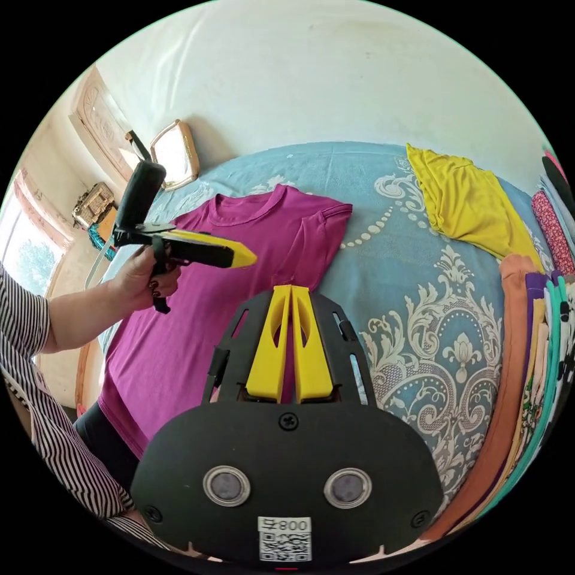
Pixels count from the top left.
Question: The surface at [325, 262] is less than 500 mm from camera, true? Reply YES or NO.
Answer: YES.

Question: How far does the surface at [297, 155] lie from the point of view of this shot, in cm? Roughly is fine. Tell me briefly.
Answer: The surface at [297, 155] has a depth from the camera of 42 cm.

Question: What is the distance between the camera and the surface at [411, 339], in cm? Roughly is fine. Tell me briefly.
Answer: From the viewpoint of this photo, the surface at [411, 339] is 15 cm away.

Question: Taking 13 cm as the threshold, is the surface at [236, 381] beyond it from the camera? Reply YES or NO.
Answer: NO.

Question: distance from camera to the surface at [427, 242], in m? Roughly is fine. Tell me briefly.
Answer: The surface at [427, 242] is at a depth of 0.20 m.

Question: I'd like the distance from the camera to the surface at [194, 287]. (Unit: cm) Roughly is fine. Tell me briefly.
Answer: The surface at [194, 287] has a depth from the camera of 29 cm.

